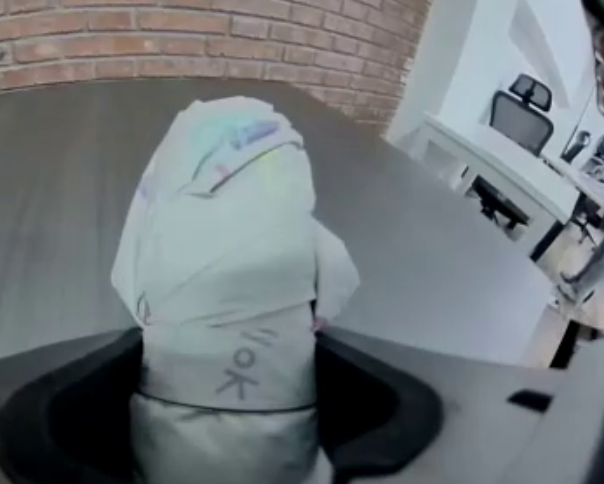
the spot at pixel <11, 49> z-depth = 0.25 m
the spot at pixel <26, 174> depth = 0.19 m
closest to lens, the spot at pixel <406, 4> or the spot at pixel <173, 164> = The spot at pixel <173, 164>
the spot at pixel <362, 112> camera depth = 1.06 m
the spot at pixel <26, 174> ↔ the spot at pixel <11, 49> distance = 0.47 m
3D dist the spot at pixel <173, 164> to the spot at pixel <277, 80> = 0.81 m
